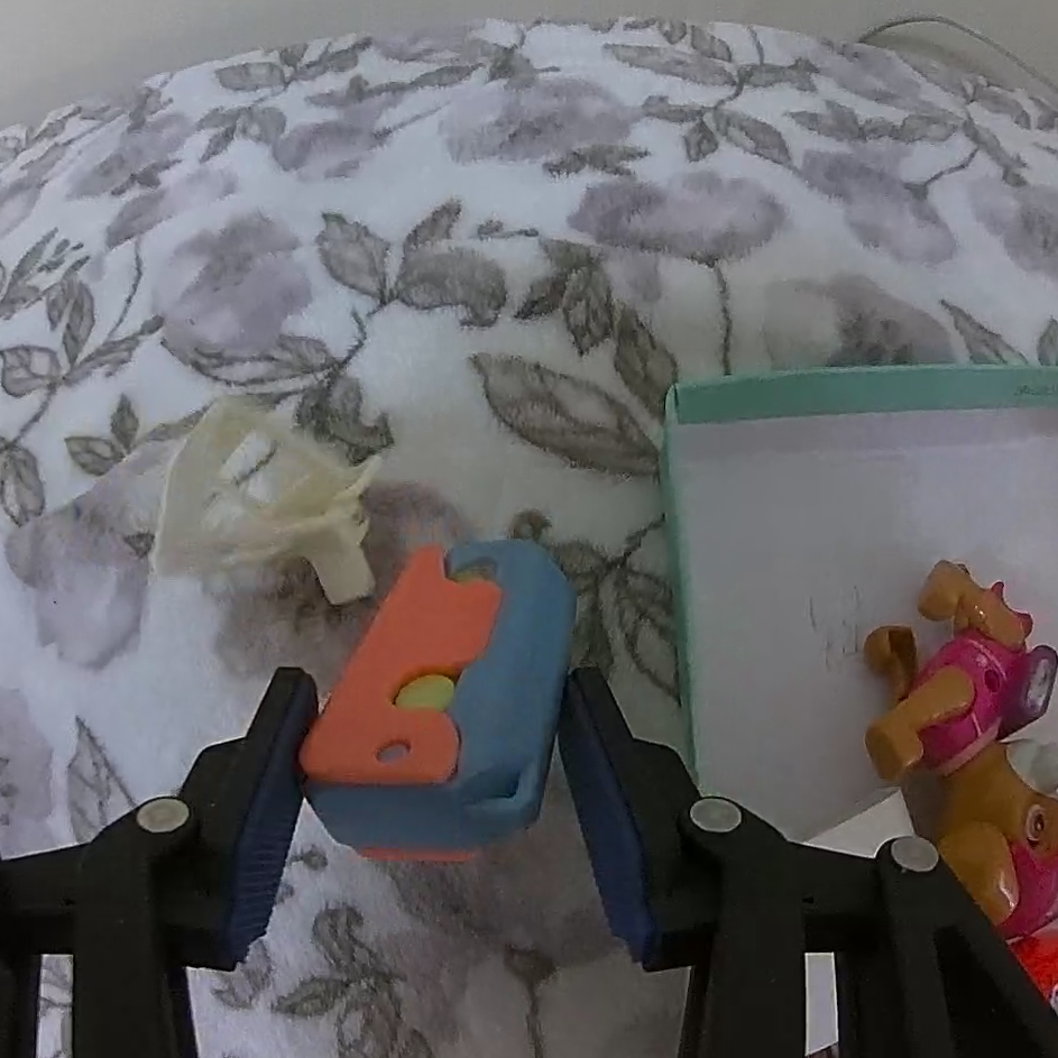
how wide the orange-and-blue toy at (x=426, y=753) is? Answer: A grasp on the orange-and-blue toy at (x=426, y=753) requires a jaw opening of about 0.036 m.
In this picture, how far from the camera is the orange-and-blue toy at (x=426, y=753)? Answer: The camera sees the orange-and-blue toy at (x=426, y=753) at a depth of 0.097 m.
